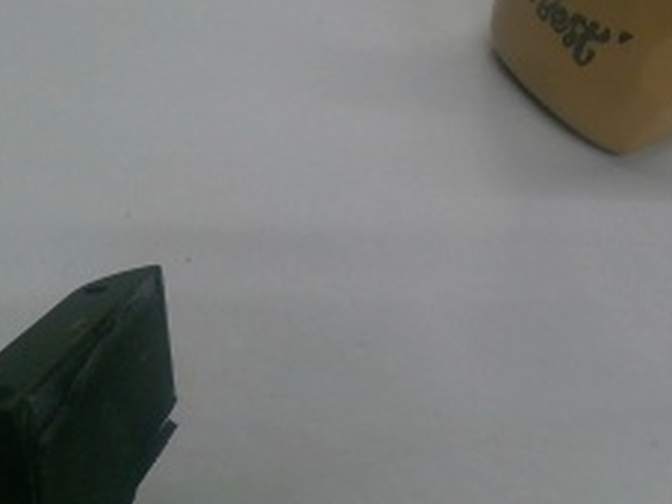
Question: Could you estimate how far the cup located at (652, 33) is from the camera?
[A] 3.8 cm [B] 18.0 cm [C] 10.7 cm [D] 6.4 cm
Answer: B

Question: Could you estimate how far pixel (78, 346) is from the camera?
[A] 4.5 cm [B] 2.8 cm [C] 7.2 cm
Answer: C

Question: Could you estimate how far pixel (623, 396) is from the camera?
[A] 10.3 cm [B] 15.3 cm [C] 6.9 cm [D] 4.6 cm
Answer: B

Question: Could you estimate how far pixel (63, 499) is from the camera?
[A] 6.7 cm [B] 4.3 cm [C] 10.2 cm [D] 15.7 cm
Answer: A

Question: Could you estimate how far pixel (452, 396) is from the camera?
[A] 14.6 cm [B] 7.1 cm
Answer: A

